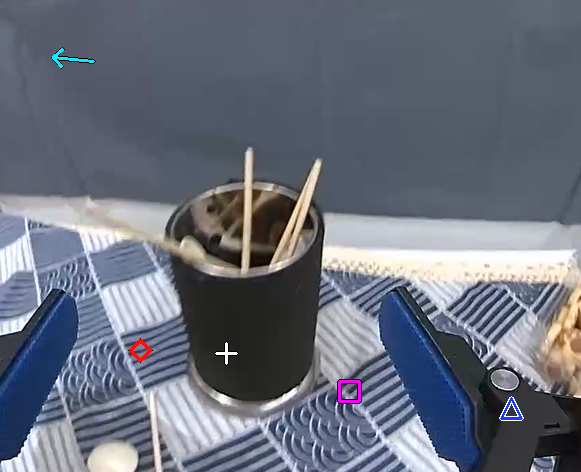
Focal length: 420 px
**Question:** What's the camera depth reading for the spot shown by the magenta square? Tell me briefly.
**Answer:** Close to 352 millimeters.

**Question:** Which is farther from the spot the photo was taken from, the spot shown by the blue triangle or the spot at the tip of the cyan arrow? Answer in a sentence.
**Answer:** The more distant is the spot at the tip of the cyan arrow.

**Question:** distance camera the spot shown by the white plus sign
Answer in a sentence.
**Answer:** The camera is 289 millimeters from the spot shown by the white plus sign.

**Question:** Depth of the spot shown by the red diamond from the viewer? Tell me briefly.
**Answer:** 378 millimeters or so.

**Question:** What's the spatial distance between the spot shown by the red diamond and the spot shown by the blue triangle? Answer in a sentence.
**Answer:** That's roughly 368 millimeters.

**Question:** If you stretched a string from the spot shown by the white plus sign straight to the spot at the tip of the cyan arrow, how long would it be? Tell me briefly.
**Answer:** Approximately 423 millimeters.

